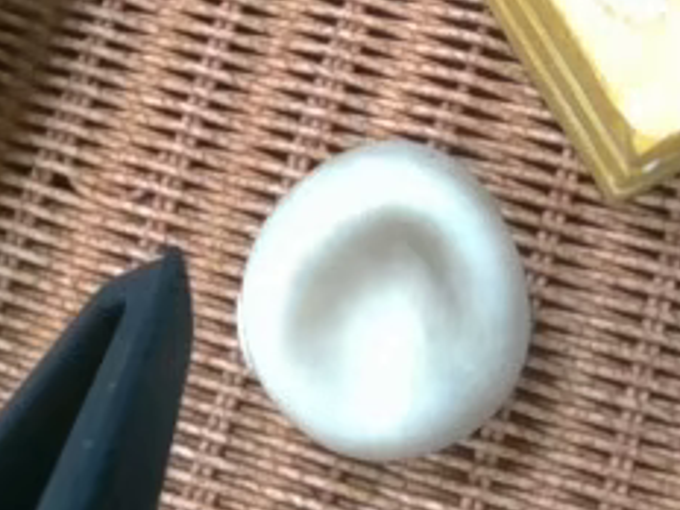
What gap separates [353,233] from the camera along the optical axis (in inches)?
7.22

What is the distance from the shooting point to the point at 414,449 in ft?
0.611

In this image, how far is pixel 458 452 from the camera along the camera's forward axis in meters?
0.205

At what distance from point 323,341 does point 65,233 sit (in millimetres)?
76

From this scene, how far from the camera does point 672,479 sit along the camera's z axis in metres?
0.199

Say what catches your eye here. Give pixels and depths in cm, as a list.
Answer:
- yellow cake slice [614,30]: 18.6 cm
- cream-white bun [385,294]: 18.4 cm

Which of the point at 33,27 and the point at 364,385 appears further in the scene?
the point at 33,27

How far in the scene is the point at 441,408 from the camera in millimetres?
182

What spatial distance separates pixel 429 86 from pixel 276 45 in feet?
0.124

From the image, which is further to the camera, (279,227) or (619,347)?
(619,347)

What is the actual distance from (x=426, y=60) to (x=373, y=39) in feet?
0.045

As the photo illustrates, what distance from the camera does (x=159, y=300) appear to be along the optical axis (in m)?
0.114

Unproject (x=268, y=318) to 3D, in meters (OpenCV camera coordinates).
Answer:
(-0.013, 0.013, 0.185)

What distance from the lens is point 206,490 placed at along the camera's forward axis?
20.6 cm

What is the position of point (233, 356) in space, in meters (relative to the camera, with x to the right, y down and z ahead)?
(-0.024, 0.023, 0.215)

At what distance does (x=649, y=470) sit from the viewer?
0.201 metres

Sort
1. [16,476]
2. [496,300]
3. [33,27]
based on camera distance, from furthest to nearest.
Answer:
[33,27] → [496,300] → [16,476]

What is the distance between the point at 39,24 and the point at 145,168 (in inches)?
1.76
